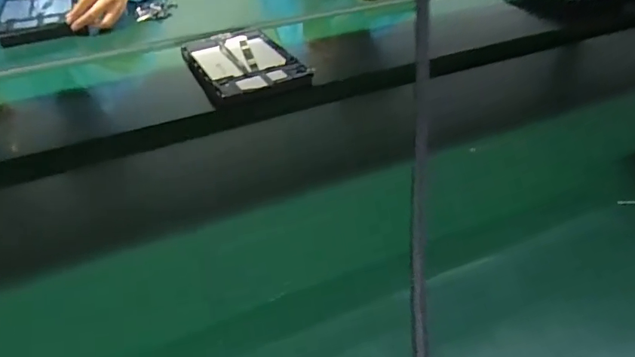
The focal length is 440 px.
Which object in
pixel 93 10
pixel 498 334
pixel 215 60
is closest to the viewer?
pixel 498 334

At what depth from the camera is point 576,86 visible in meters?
1.177

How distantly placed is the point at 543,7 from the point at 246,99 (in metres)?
0.711

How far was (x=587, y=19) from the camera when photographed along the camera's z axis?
94.4 cm

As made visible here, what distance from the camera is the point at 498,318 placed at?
18.61 inches

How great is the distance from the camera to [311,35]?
1.185 m

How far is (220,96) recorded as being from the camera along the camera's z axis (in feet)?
2.112

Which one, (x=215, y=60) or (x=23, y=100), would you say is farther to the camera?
(x=23, y=100)

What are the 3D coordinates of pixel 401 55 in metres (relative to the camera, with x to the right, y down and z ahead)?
(0.226, -0.331, 1.183)

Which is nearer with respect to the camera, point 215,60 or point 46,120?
point 215,60

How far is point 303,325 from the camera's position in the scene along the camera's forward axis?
1.183 feet

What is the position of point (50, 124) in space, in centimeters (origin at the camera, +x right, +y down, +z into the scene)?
(-68.3, -13.8, 112.8)

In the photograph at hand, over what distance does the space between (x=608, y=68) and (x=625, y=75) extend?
42mm

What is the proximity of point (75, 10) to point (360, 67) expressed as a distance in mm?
697

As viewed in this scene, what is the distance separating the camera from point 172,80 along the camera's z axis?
131.3cm

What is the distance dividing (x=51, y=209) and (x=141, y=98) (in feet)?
2.445

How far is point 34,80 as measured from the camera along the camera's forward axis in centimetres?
100.4

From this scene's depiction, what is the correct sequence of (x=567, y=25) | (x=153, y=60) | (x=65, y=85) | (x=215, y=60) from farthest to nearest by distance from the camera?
(x=153, y=60) > (x=65, y=85) > (x=567, y=25) > (x=215, y=60)

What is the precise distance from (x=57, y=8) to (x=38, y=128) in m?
0.319

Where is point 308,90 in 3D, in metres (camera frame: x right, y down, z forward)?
(-0.013, -0.134, 0.672)

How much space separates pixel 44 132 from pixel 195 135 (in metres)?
0.682

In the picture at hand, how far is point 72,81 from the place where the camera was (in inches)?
43.08

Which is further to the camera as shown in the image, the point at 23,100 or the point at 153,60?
the point at 153,60
